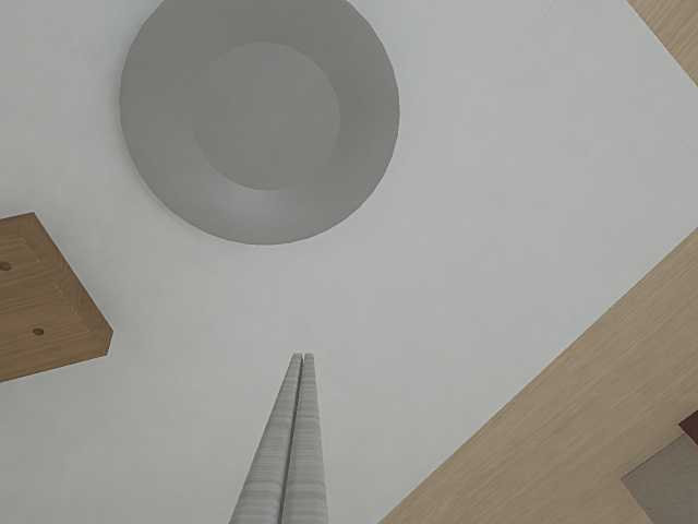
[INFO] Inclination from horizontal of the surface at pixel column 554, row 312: 0°
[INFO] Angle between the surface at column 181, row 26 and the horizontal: 23°
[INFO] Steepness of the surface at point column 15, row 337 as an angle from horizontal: 0°
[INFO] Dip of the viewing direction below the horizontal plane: 51°
